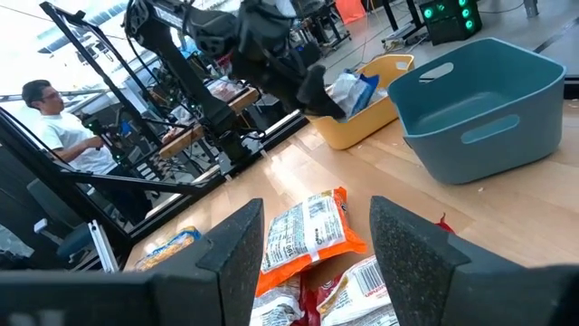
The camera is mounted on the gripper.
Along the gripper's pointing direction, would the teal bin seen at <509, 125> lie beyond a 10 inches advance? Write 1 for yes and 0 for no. 0
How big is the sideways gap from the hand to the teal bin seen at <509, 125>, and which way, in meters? 0.196 right
